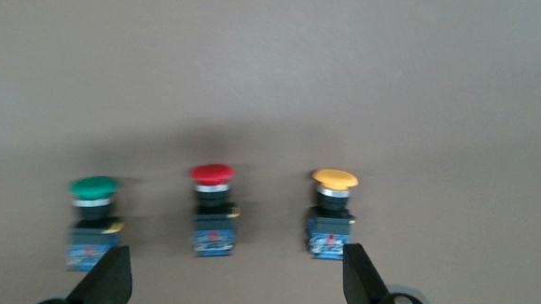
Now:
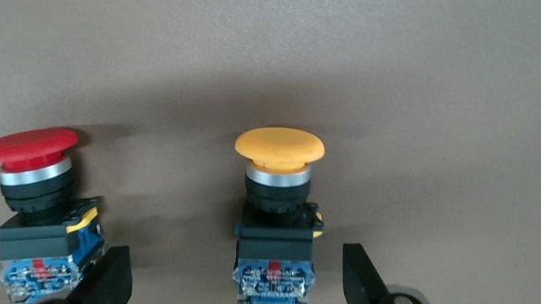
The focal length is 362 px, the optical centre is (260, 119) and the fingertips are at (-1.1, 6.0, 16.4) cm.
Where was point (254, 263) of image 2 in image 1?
[321, 235]
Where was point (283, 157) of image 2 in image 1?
[339, 183]
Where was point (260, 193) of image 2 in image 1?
[325, 200]
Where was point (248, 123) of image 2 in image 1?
[316, 165]
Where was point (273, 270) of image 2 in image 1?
[331, 239]
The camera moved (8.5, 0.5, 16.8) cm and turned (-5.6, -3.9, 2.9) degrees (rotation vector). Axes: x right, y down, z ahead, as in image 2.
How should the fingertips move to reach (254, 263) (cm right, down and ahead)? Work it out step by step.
Same point in image 1: (321, 235)
Lens distortion: small
Without the rotation = (321, 235) rotated by (5.6, 3.9, -2.9) degrees = (350, 195)
Parallax in x = 350 - 254 = 96 px
Pixels from centre = 350 - 260 = 90 px
Depth = (focal length * move right - pixels from centre * move ahead) / parallax = (362 * 8.5 - 90 * 16.8) / 96 = (3077 - 1512) / 96 = 1565 / 96 = 16.3 cm
Right of the camera = (x - centre x) * depth / focal length = (254 - 260) * 16.3 / 362 = -0.3 cm
Down from the camera = (y - centre y) * depth / focal length = (263 - 119) * 16.3 / 362 = 6.5 cm
From the fingertips = (right, down, depth) - fingertips = (-0.3, 6.5, 16.3) - (-1.1, 6.0, 16.4) = (0.8, 0.5, -0.1) cm
Would the fingertips close on that exact spot? yes
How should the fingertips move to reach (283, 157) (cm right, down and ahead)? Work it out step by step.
Same point in image 1: (339, 183)
Lens distortion: small
Without the rotation = (339, 183) rotated by (5.6, 3.9, -2.9) degrees = (366, 143)
Parallax in x = 366 - 283 = 83 px
Pixels from centre = 366 - 260 = 106 px
Depth = (focal length * move right - pixels from centre * move ahead) / parallax = (362 * 8.5 - 106 * 16.8) / 83 = (3077 - 1780.8) / 83 = 1296.2 / 83 = 15.6 cm
Right of the camera = (x - centre x) * depth / focal length = (283 - 260) * 15.6 / 362 = 1.0 cm
Down from the camera = (y - centre y) * depth / focal length = (157 - 119) * 15.6 / 362 = 1.6 cm
From the fingertips = (right, down, depth) - fingertips = (1.0, 1.6, 15.6) - (-1.1, 6.0, 16.4) = (2.1, -4.4, -0.8) cm
Would the fingertips close on that exact spot? no
